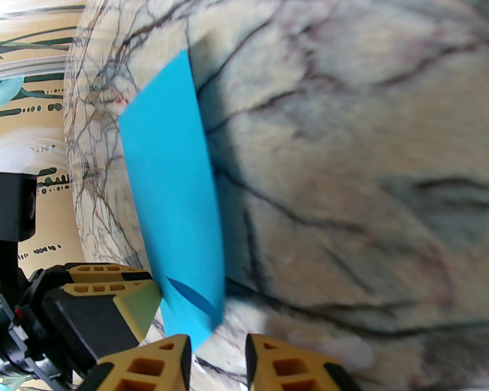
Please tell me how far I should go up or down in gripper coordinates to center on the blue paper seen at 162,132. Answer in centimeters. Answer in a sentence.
The up/down move of the end effector in its own frame that lines it up with the blue paper seen at 162,132 is 6.0 cm up.
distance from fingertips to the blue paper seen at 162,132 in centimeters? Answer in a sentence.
The blue paper seen at 162,132 lies roughly 8.7 cm from the fingertips.
